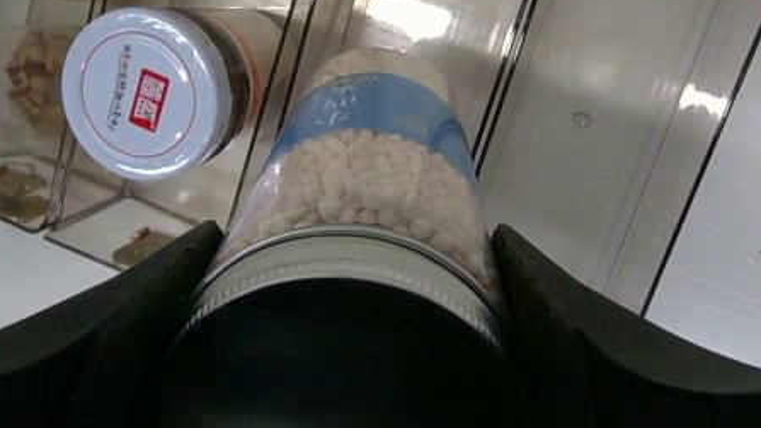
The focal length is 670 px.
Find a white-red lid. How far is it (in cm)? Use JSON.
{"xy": [148, 94], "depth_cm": 23.0}
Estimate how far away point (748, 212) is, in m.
0.293
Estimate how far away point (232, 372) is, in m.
0.094
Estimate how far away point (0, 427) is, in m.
0.064
